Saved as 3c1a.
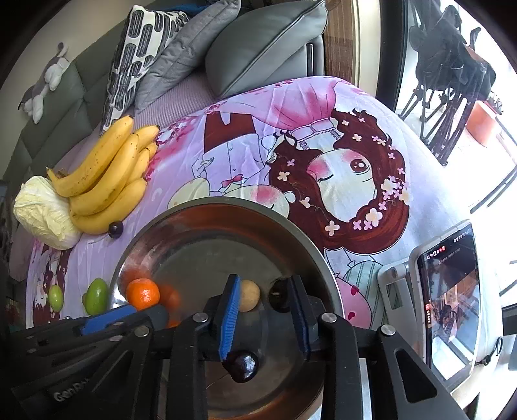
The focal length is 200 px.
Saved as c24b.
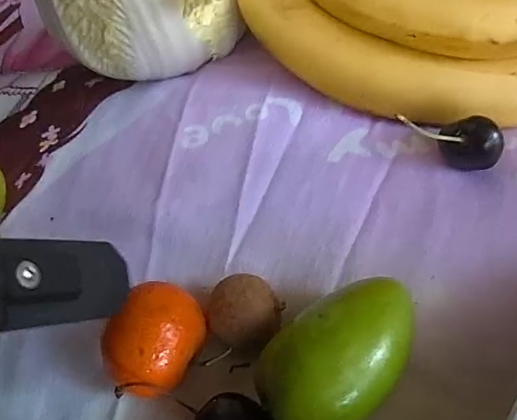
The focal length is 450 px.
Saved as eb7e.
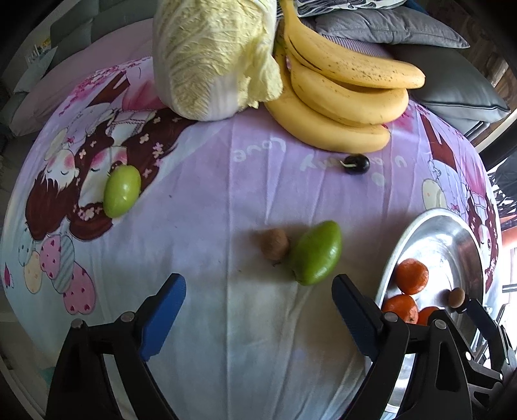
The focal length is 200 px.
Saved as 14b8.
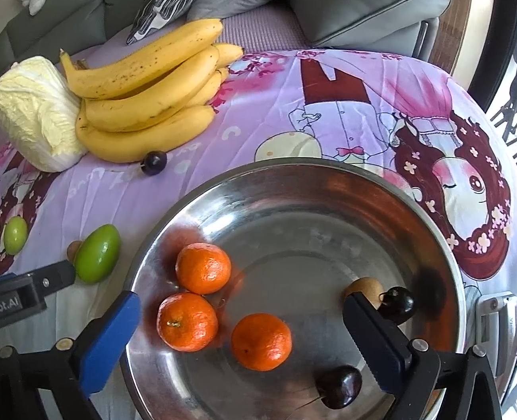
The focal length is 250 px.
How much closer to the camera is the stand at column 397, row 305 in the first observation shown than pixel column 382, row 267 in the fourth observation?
1.1 inches.
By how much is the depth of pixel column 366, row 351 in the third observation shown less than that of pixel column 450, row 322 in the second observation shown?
2.8 inches.
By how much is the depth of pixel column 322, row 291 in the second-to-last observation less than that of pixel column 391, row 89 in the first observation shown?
13.0 inches.
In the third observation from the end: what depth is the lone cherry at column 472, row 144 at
6.3 inches.
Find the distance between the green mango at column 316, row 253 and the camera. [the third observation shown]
5.4 inches.
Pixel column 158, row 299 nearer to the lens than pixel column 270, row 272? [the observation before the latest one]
Yes.
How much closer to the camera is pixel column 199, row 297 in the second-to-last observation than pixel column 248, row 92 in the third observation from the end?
2.5 inches.
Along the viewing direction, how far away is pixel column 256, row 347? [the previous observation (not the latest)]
5.5 inches.
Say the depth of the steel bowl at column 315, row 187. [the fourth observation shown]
7.0 inches.
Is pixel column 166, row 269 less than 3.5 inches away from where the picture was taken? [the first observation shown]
No.
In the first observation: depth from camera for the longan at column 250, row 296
5.7 inches.
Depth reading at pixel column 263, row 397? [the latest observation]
5.0 inches.
